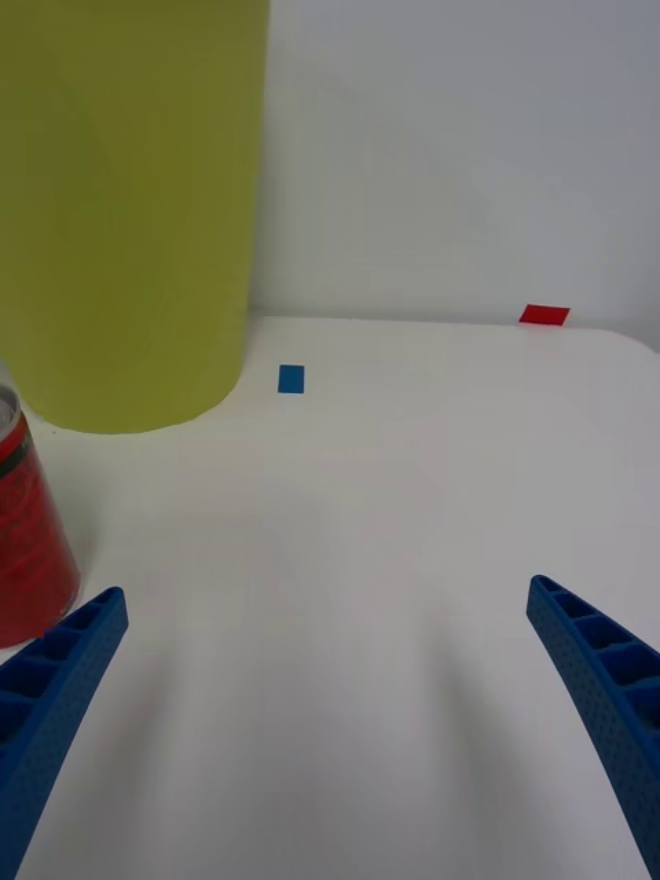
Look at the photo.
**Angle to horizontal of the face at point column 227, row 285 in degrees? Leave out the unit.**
85

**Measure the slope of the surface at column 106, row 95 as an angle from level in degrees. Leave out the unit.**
82

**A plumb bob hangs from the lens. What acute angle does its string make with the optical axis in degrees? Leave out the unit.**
51

